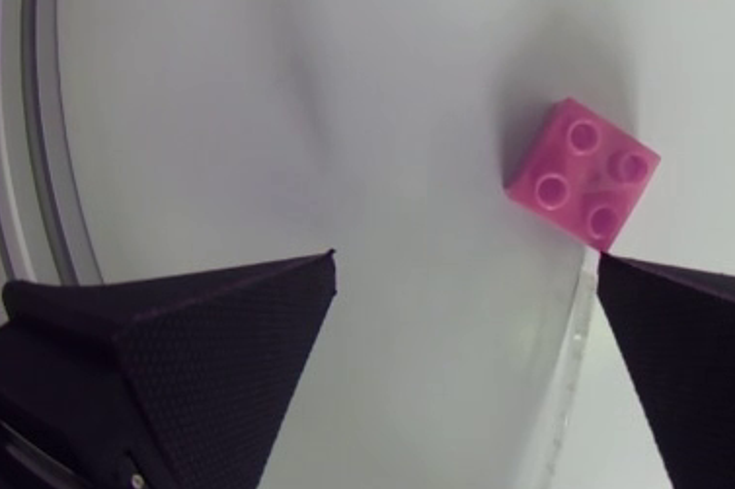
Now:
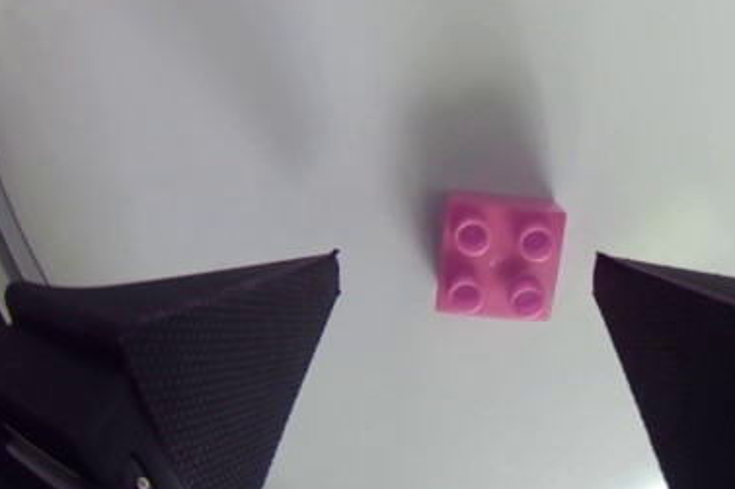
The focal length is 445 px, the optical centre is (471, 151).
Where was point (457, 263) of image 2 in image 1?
[555, 157]
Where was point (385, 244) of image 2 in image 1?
[470, 128]
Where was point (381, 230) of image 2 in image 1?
[473, 113]
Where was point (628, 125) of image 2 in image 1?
[714, 122]
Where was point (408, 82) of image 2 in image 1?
out of view
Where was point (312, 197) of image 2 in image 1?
[420, 55]
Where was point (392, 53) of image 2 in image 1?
out of view
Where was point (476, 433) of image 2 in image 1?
[457, 366]
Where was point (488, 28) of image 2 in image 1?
out of view
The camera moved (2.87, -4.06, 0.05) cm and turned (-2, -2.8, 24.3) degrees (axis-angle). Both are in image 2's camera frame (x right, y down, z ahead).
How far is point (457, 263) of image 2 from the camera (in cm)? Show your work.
Match in image 1: (555, 157)
Lens distortion: small
Corrected for the turn = (555, 157) rotated by (2, 2.8, -24.3) degrees = (569, 102)
Parallax in y = 102 - 263 = -161 px
Pixels from centre = 102 - 151 = -49 px
Depth = (focal length · move down - pixels from centre · move ahead) / parallax = (445 · (-4.06) - (-49) · 0.05) / (-161) = (-1806.7 - (-2.45)) / (-161) = -1804.25 / (-161) = 11.2 cm
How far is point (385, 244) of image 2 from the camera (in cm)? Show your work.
Match in image 1: (470, 128)
Lens distortion: small
Corrected for the turn = (470, 128) rotated by (2, 2.8, -24.3) degrees = (478, 111)
Parallax in y = 111 - 244 = -133 px
Pixels from centre = 111 - 151 = -40 px
Depth = (focal length · move down - pixels from centre · move ahead) / parallax = (445 · (-4.06) - (-40) · 0.05) / (-133) = (-1806.7 - (-2)) / (-133) = -1804.7 / (-133) = 13.6 cm
